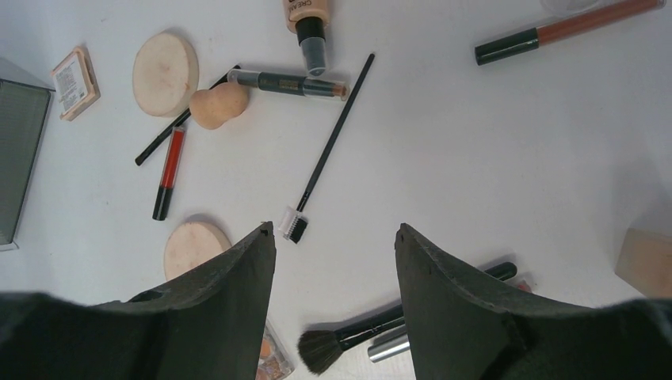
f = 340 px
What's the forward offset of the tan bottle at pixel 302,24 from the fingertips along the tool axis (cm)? 19.6 centimetres.
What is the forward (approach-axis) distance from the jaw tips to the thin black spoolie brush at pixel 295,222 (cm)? 9.1 centimetres.
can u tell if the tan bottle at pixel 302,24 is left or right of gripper Left.
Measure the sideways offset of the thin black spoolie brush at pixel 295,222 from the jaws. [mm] Left by 38 millimetres.
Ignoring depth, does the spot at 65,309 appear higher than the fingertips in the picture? No.
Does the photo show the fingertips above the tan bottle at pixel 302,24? No.
